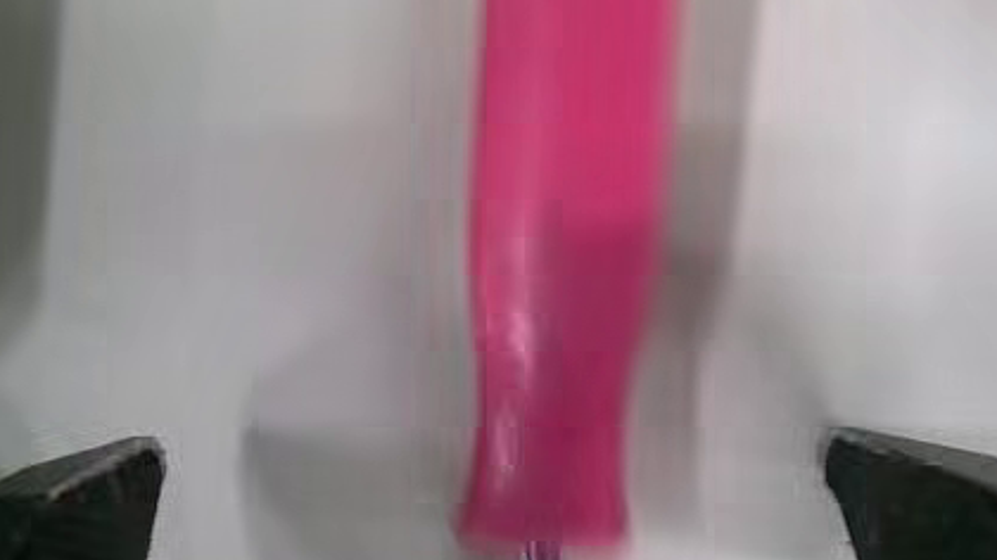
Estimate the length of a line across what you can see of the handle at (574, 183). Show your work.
Actual size ≈ 1.9 cm
Edge pixels: (473, 177), (660, 189)
Size in the image = √((660 - 473)² + (189 - 177)²) = 187 px
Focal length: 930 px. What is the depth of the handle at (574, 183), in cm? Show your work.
Depth = focal length × actual size / size in the image = 930 × 1.9 / 187 = 9.4 cm
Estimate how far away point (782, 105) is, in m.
0.103
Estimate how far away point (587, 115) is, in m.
0.087
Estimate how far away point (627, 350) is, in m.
0.095
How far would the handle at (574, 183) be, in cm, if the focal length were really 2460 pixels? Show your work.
Depth = focal length × actual size / size in the image = 2460 × 1.9 / 187 = 25.0 cm
